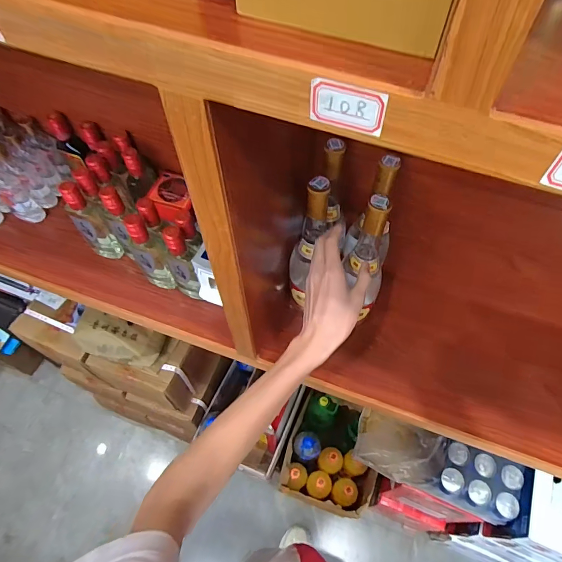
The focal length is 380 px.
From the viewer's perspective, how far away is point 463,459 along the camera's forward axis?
87.6cm

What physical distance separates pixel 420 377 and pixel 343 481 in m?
0.797

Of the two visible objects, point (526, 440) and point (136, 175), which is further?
point (136, 175)

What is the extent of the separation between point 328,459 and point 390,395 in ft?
2.505

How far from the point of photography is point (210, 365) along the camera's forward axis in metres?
1.139

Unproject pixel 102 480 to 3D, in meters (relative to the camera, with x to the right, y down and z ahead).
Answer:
(-0.678, 0.761, 1.445)

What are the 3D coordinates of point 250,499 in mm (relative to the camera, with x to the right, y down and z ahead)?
(-113, 823, 1381)

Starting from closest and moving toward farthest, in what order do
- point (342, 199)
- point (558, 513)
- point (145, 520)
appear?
point (145, 520) → point (342, 199) → point (558, 513)

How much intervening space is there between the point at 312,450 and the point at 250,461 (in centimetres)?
25.6

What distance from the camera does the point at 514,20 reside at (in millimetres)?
160

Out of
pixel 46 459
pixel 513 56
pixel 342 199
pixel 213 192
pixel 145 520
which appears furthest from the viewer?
pixel 46 459

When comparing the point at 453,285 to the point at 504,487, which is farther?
the point at 504,487

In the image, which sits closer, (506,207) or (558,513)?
(506,207)

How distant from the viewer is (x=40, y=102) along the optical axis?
0.730 meters

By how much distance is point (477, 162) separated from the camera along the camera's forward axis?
0.216 m

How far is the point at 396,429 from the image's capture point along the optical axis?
3.201ft

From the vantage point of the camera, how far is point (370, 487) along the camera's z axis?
1193 millimetres

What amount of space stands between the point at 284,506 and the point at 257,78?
57.96 inches

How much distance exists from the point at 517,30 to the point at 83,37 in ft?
0.800

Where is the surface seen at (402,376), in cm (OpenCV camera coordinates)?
(20.1, 15.9, 60.9)

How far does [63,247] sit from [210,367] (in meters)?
0.542

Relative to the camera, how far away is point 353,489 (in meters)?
1.187

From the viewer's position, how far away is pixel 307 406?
1.336 meters
